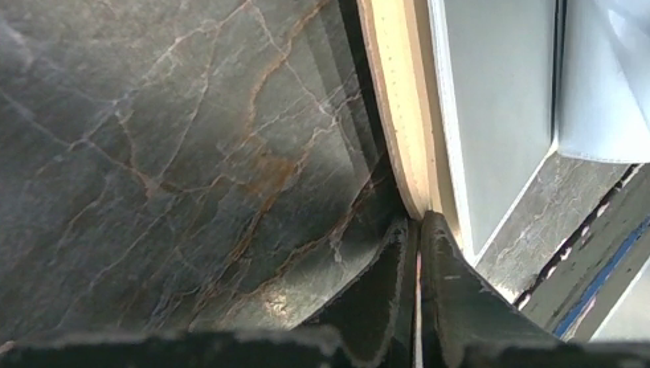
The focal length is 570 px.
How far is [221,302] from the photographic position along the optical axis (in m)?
0.121

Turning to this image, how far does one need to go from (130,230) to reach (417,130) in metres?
0.058

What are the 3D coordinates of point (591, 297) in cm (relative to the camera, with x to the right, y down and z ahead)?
(14.7, 6.3, 30.1)

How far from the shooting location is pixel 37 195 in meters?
0.088

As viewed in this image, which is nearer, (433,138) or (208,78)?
(208,78)

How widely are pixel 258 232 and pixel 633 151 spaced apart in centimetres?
11.9

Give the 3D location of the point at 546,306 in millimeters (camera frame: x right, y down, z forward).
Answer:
(105, 58, 261)

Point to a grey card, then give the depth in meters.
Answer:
(501,57), 0.130 meters

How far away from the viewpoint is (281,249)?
0.126 meters

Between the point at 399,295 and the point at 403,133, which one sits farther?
the point at 403,133

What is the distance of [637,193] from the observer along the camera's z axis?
0.292 m

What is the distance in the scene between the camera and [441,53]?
110 mm

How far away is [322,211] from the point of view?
0.423 feet

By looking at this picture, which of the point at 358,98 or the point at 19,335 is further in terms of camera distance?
the point at 358,98

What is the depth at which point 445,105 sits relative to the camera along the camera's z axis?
0.387ft

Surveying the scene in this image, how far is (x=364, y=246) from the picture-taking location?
145 mm

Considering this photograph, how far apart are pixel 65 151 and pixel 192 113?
19 millimetres
